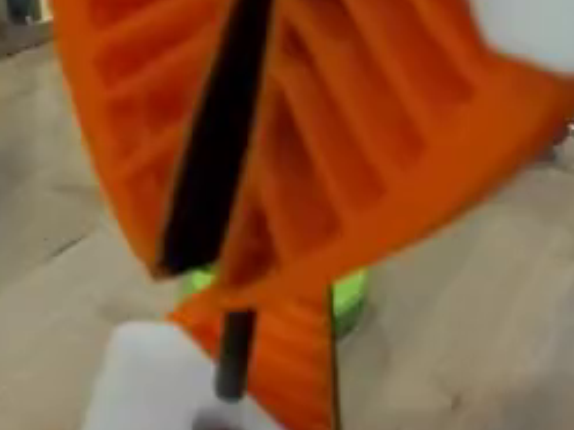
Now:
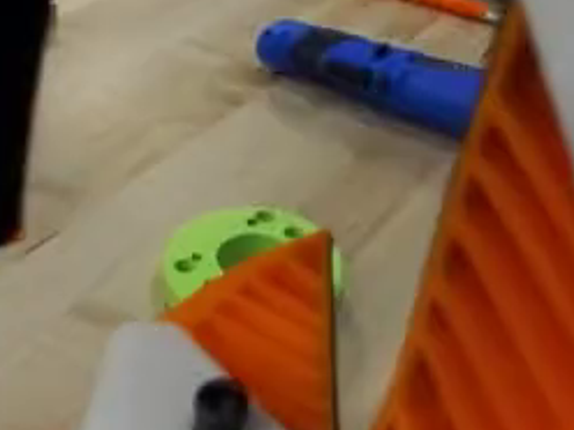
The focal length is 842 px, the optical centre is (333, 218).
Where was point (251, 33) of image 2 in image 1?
hidden
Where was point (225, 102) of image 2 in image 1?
hidden
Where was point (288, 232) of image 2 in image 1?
hidden
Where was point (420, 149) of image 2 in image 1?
hidden
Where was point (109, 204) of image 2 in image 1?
hidden
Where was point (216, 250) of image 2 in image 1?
hidden
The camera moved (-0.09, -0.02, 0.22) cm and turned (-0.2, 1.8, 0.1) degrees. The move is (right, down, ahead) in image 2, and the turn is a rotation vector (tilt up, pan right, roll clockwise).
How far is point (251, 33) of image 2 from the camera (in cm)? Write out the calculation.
In image 1: hidden, so can't triangulate
Depth by eye: about 65.9 cm
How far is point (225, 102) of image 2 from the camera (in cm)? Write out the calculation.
In image 1: hidden, so can't triangulate
Depth by eye: about 56.7 cm
